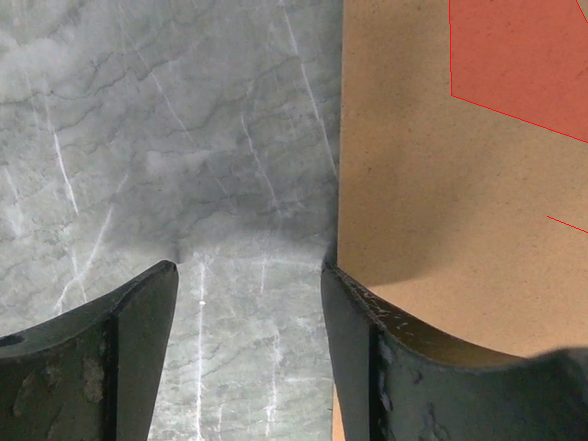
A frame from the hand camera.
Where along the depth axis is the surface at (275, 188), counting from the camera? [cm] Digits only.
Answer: 13.5
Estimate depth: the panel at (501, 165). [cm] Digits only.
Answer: 12.6
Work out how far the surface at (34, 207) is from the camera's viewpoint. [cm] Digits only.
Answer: 14.4
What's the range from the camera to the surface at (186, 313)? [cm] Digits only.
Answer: 16.9
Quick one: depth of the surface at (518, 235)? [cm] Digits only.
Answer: 13.8
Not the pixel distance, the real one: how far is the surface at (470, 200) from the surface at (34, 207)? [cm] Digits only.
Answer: 15.7
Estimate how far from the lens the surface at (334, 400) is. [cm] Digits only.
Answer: 19.3
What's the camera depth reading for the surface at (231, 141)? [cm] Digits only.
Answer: 12.7
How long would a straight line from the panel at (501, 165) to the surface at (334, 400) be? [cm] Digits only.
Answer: 13.1
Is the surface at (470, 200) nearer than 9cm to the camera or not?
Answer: No
